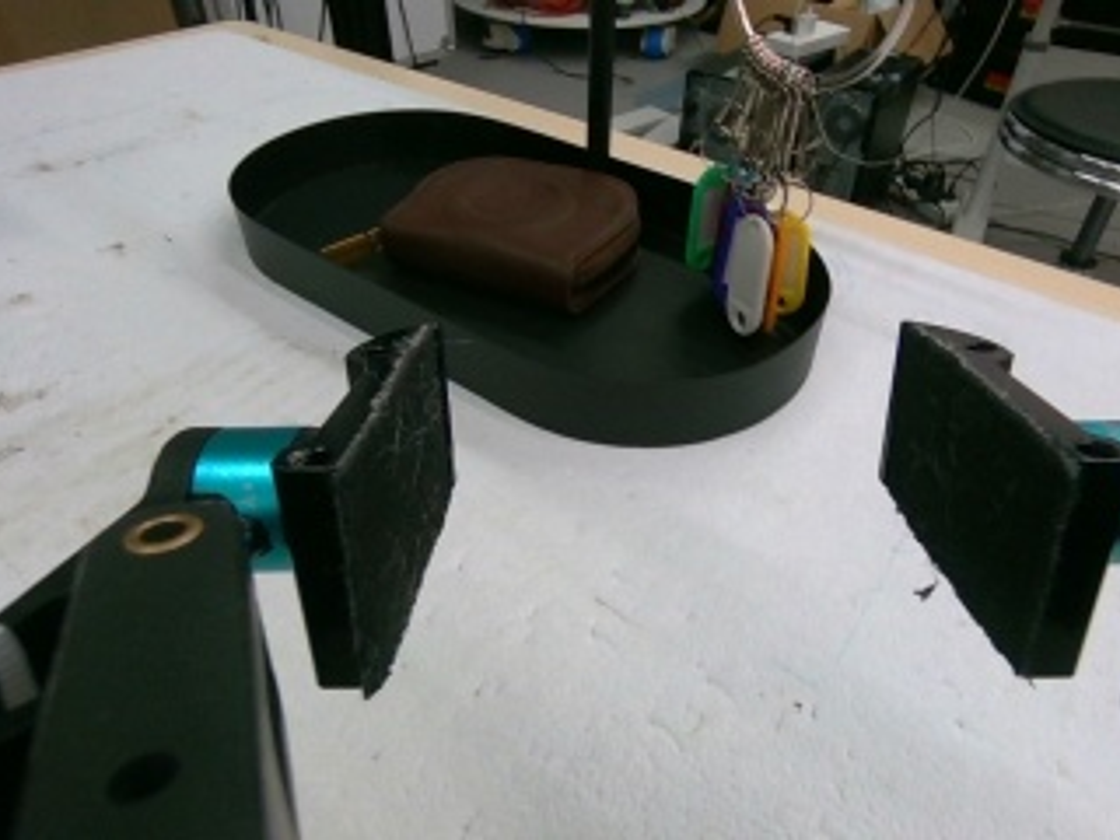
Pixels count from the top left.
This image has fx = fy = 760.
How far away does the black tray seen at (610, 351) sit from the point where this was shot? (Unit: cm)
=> The depth is 31 cm.
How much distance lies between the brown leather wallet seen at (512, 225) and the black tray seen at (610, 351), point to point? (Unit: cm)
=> They're about 7 cm apart.
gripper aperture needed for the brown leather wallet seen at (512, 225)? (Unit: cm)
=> 11 cm wide.
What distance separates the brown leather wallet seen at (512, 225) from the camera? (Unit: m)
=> 0.33 m.
